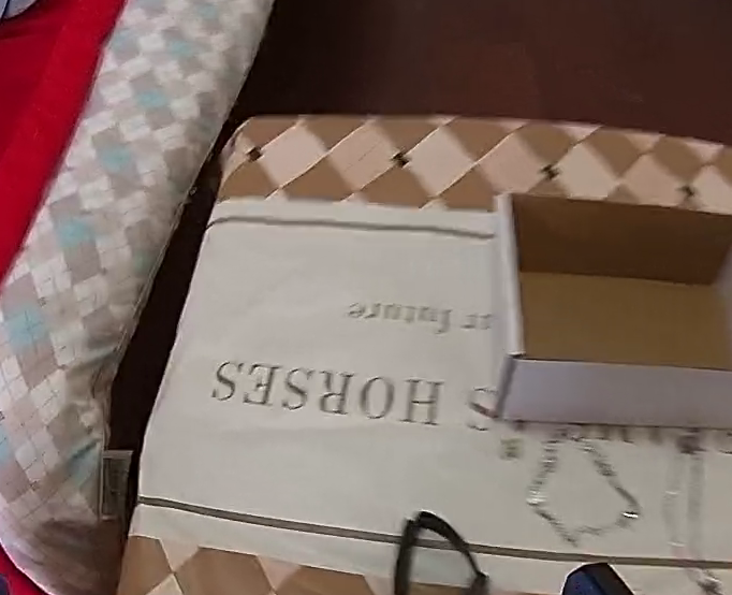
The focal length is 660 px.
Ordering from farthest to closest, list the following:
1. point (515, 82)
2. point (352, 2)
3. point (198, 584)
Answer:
point (352, 2)
point (515, 82)
point (198, 584)

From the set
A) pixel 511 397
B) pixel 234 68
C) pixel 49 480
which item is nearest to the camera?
pixel 511 397

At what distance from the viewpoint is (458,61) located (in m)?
1.389

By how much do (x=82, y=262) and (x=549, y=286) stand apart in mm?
346

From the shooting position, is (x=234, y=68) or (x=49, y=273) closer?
(x=49, y=273)

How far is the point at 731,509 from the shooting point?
34.8 cm

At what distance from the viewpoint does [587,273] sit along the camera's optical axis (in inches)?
17.78

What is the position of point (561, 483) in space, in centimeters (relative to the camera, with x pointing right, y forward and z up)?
(11.7, 36.5, -10.6)

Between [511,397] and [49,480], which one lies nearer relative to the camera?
[511,397]

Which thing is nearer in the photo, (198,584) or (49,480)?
(198,584)

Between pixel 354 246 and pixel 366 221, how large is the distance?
2.5 centimetres

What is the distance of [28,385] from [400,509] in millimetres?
265

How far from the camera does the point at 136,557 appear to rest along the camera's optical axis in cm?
34.6

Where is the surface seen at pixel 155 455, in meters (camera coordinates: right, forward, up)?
(-0.130, 0.386, -0.097)

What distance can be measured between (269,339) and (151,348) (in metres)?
0.163

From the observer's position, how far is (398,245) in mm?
477

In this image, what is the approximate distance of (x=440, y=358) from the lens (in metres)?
0.420

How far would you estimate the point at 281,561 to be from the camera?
34.3 centimetres

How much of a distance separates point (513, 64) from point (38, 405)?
4.154 feet

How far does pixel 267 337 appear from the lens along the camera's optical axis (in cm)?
43.4

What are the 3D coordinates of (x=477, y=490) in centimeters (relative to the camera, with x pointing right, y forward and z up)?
(6.6, 36.6, -10.9)

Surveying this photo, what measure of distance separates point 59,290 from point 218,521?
0.219 metres

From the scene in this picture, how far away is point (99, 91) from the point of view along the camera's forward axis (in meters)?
0.583
